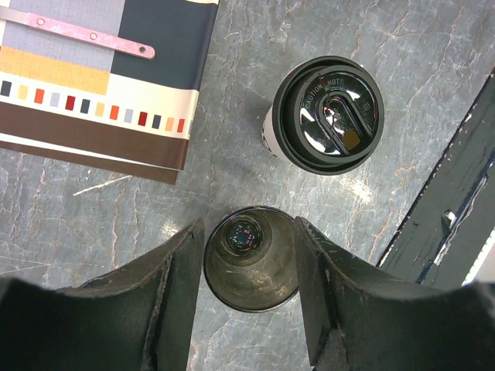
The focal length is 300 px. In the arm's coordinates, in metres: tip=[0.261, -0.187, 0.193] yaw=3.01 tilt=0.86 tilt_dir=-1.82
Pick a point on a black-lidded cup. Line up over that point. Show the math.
Black-lidded cup: at (323, 123)
Going straight down, the gripper lands at: (227, 199)
Offset right in the picture ≈ 0.062 m
Offset up in the picture ≈ 0.062 m
Picture right, in the arm's axes = (cos(yaw), sin(yaw)) = (cos(3.01), sin(3.01)) = (-0.991, 0.131)
Picture up, in the arm's axes = (-sin(yaw), cos(yaw)) = (-0.131, -0.991)
Move = offset right × picture right + offset up × picture up = 0.062 × (-0.991, 0.131) + 0.062 × (-0.131, -0.991) = (-0.070, -0.053) m
Goal = tip + move = (0.261, -0.187) + (-0.070, -0.053) = (0.191, -0.240) m
Distance to move = √((-0.070)² + (-0.053)²) = 0.088 m
Already lined up (within 0.02 m)? 0.088 ≥ 0.02, so no
